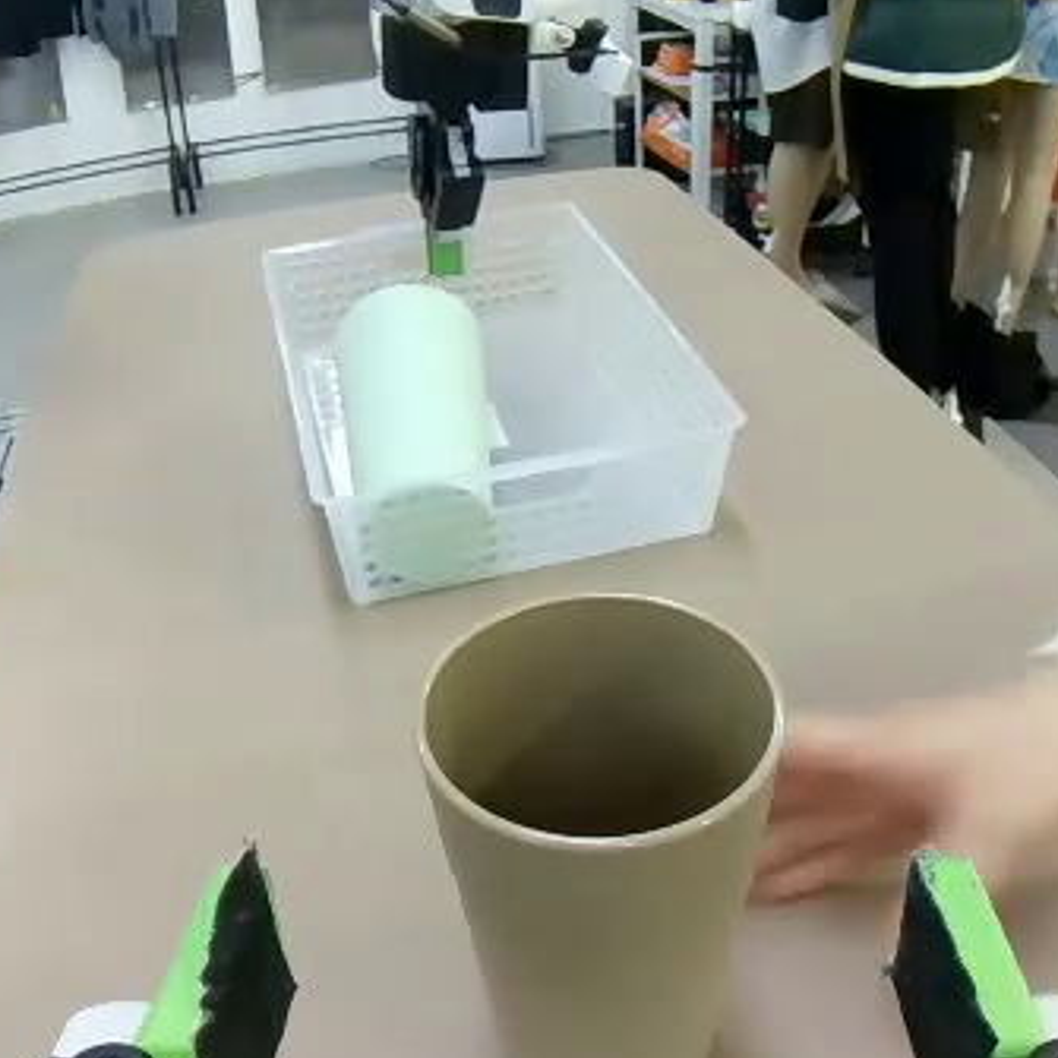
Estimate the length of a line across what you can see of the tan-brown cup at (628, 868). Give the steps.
Actual size ≈ 7.3 cm
Opposite edges: (442, 832), (745, 892)
Size in pixels = √((745 - 442)² + (892 - 832)²) = 309 px
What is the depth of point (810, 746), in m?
0.354
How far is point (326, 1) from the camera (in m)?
3.513
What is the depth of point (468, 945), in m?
0.391
